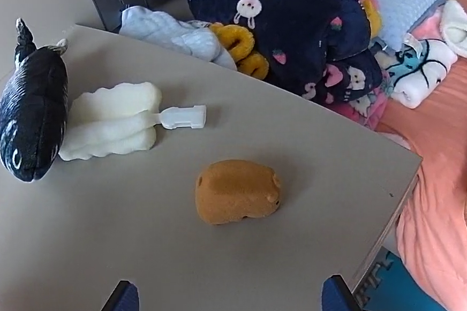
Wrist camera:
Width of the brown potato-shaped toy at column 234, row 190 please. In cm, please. about 3.0cm
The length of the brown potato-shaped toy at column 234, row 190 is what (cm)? about 4.4cm
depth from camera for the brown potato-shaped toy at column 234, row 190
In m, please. about 0.162m
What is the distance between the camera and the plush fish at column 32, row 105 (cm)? about 18.4cm
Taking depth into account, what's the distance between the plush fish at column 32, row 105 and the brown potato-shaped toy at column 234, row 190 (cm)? about 14.7cm
